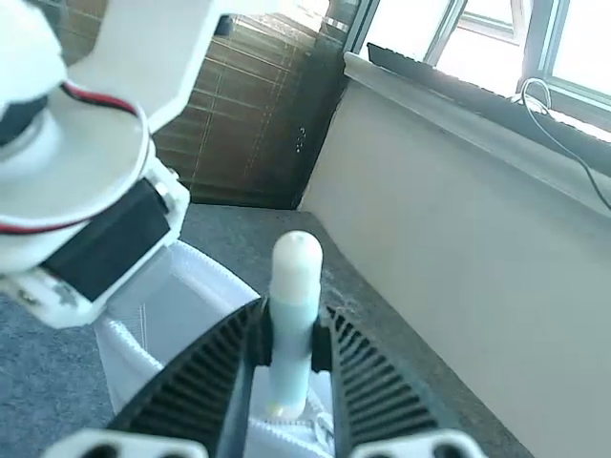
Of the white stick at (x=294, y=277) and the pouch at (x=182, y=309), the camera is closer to the white stick.
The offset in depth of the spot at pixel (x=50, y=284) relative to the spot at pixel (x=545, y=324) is -30.9 cm.
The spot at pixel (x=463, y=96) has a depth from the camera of 44.9 cm.
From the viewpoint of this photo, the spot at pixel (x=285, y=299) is 11.6 cm away.
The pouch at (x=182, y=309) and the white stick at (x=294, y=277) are 8.3 cm apart.
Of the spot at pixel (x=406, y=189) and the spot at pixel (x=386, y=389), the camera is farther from the spot at pixel (x=406, y=189).
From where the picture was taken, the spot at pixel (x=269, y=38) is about 56.0 cm away.
